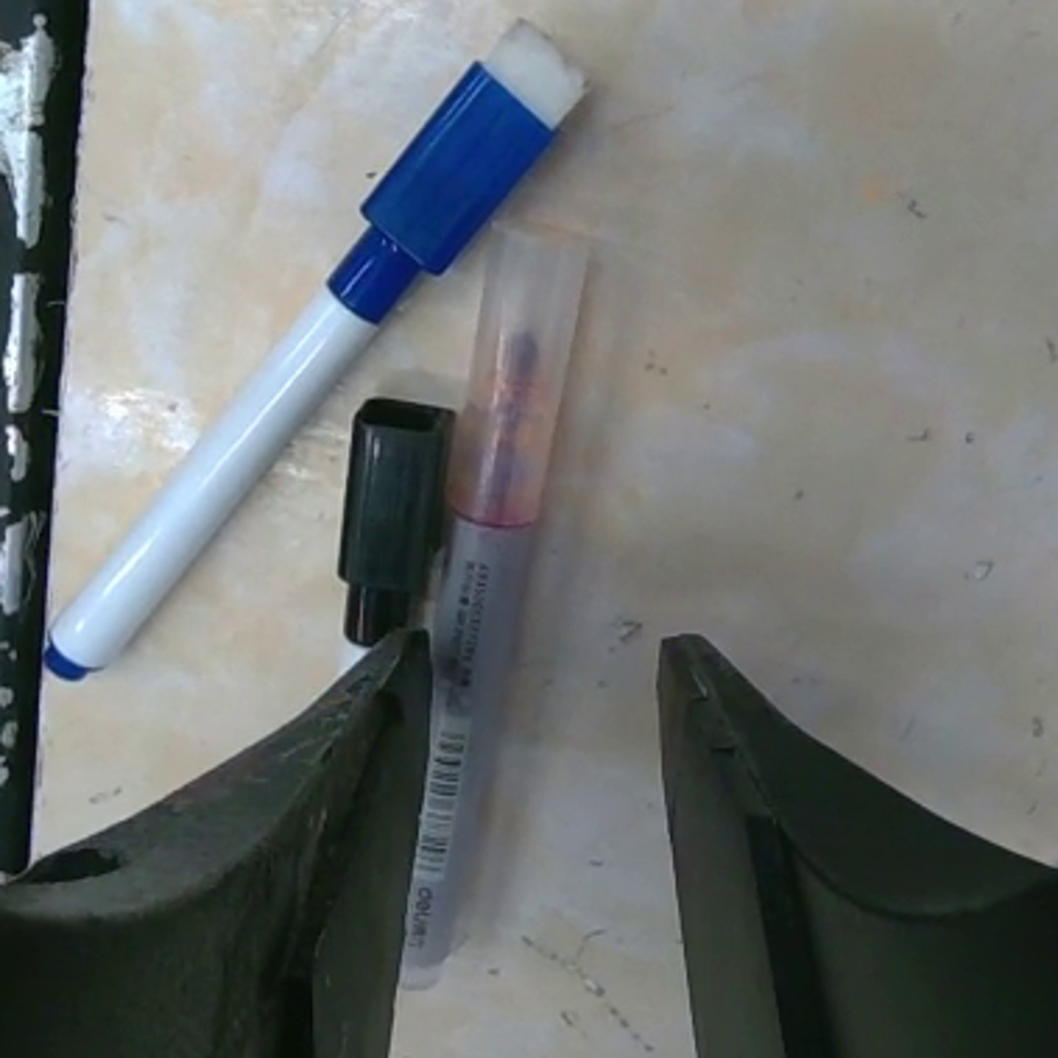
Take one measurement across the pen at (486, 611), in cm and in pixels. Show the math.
Actual size: about 1.3 cm
Edge pixels: (436, 601), (521, 618)
Apparent size = sqrt((521 - 436)^2 + (618 - 601)^2) = 87 px
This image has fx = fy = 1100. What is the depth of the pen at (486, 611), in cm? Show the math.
Depth = focal length * actual size / apparent size = 1100 * 1.3 / 87 = 16.4 cm
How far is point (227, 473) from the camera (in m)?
0.15
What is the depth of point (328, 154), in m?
0.14
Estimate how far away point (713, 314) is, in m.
0.15
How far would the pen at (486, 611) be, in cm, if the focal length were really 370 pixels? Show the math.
Depth = focal length * actual size / apparent size = 370 * 1.3 / 87 = 5.5 cm
